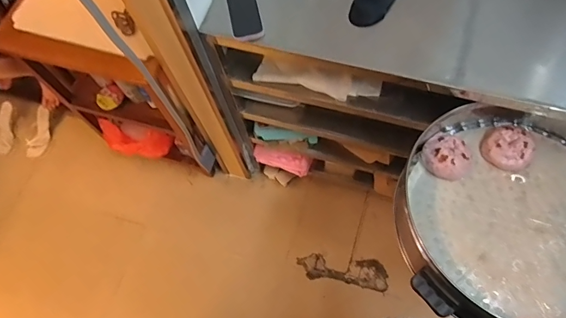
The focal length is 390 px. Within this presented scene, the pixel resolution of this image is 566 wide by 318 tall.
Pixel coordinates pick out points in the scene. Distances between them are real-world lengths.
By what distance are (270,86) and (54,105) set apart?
1.367m

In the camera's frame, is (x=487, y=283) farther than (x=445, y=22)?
No

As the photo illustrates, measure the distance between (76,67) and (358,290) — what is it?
1201mm

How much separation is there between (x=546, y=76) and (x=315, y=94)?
0.607m

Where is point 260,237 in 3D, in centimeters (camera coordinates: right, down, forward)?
(-9.1, 32.4, 161.0)

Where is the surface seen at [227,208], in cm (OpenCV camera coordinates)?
(-23.9, 21.7, 170.9)

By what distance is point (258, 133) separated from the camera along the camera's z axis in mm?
1410

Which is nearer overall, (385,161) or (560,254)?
(560,254)

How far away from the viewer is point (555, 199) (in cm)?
85.3

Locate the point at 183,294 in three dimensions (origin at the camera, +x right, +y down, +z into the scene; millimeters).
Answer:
(-403, 552, 1587)

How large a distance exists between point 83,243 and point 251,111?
104.7cm

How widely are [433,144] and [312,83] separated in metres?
0.345

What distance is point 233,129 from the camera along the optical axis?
1376 millimetres

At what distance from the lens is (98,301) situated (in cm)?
162.9

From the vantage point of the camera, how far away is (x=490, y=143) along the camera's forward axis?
92.1cm

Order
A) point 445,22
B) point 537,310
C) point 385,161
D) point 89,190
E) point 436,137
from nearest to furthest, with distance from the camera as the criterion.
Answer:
1. point 537,310
2. point 436,137
3. point 445,22
4. point 385,161
5. point 89,190

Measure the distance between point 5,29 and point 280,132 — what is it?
845 mm

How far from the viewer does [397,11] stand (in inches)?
41.54

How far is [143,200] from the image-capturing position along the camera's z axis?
1803 millimetres

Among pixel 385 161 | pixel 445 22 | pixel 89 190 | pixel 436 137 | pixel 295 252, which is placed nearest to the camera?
pixel 436 137

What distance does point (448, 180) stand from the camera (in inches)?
35.15

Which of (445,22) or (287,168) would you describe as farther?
(287,168)

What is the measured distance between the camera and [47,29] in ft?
3.910
